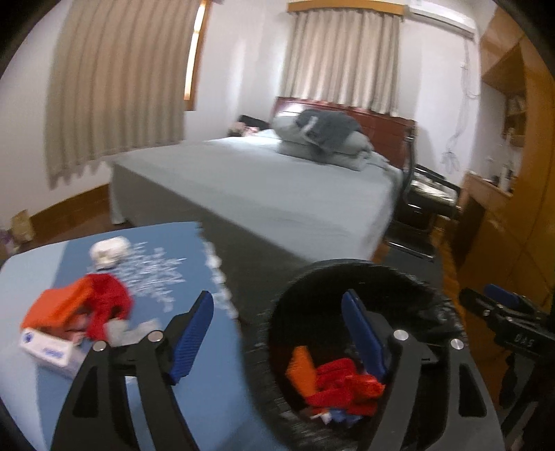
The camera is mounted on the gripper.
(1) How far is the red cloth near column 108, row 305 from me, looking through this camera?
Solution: 0.184 metres
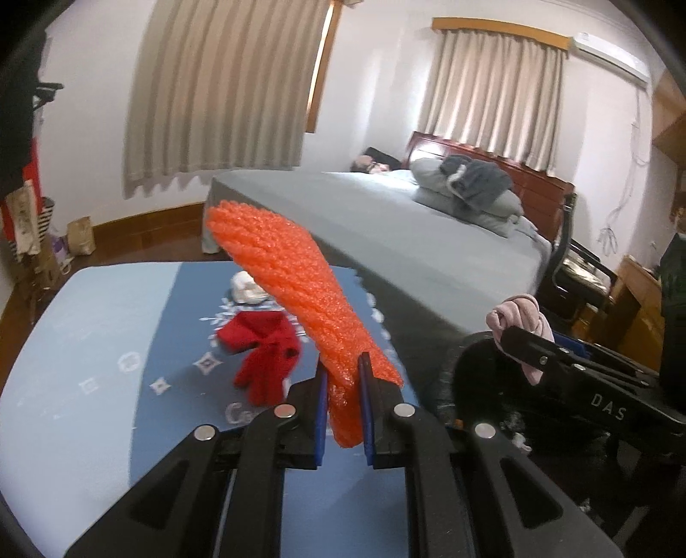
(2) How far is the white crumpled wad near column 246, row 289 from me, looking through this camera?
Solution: 0.353 metres
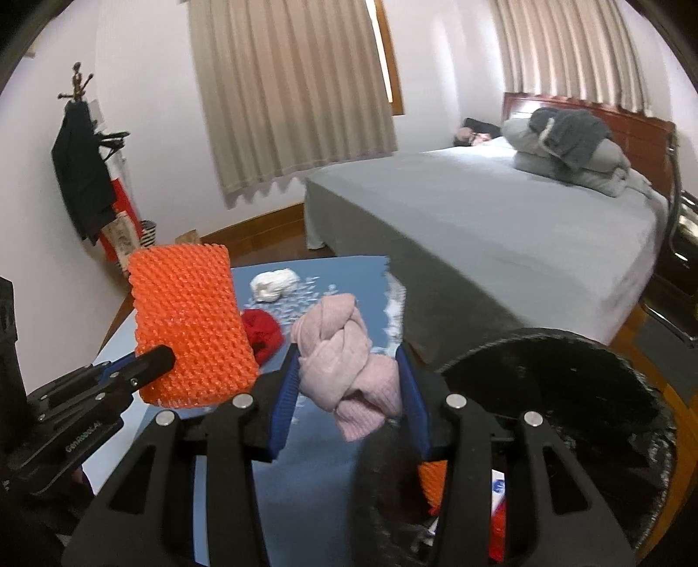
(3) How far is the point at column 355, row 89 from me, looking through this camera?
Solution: 1.771 metres
